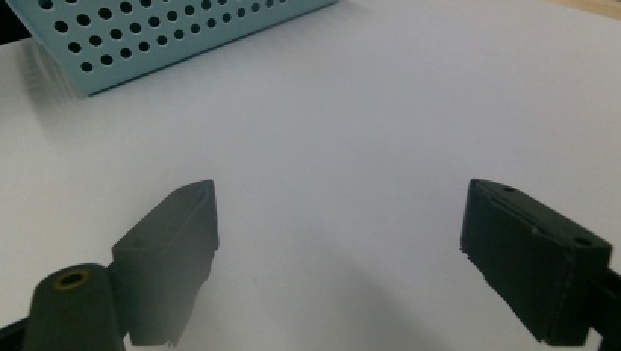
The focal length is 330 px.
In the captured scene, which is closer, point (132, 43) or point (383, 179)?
point (383, 179)

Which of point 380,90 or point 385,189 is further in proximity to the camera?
point 380,90

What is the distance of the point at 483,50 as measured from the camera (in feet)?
0.89

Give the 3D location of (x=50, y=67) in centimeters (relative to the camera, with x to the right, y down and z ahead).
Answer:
(-24.4, -10.2, 30.7)

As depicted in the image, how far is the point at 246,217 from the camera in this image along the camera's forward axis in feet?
0.59

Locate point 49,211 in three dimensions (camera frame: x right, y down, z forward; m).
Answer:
(-0.155, 0.021, 0.193)

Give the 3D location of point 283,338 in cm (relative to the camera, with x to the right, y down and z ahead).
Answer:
(-1.1, 6.9, 13.8)

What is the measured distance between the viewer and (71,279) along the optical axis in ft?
0.20

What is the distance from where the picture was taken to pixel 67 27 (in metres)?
0.23

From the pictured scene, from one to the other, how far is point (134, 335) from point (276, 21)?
0.31 metres

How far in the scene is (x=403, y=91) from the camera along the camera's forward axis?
243 millimetres

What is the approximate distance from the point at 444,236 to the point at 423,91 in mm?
122

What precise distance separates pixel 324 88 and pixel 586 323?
21.4 cm

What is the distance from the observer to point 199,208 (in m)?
0.08

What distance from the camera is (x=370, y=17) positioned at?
32.3 cm

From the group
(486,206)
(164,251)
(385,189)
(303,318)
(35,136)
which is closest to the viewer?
(164,251)

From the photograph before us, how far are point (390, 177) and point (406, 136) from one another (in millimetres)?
37

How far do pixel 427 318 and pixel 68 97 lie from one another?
30.9 cm

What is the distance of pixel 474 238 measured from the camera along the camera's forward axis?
9.1 cm

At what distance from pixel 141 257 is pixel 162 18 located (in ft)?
0.84

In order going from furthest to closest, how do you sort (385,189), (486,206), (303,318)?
(385,189) > (303,318) > (486,206)

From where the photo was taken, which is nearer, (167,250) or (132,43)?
(167,250)

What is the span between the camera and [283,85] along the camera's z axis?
259 millimetres
